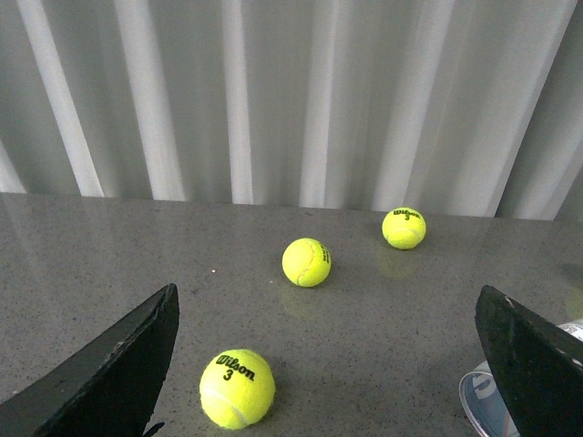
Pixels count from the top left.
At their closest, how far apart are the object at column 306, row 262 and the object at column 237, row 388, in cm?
15.4
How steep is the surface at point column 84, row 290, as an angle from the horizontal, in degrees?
0
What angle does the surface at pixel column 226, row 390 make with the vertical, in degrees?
53
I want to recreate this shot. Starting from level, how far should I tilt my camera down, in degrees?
30
